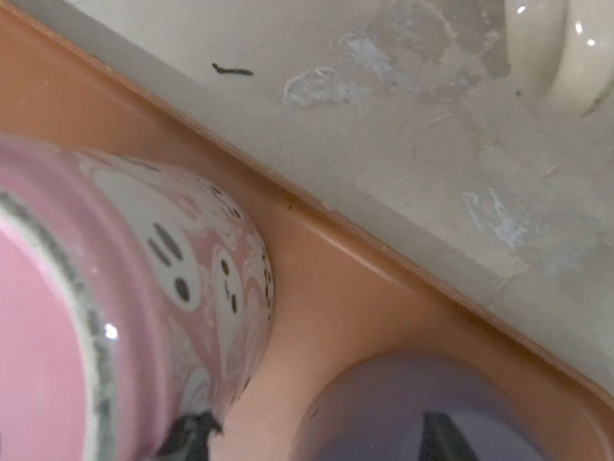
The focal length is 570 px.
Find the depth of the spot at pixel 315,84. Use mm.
205 mm
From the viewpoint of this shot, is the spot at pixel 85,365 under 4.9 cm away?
no
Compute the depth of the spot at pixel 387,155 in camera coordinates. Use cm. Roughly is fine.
20 cm
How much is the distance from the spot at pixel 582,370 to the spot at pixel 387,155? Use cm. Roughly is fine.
9 cm
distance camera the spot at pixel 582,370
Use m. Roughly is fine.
0.20 m
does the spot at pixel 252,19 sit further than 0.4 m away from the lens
no
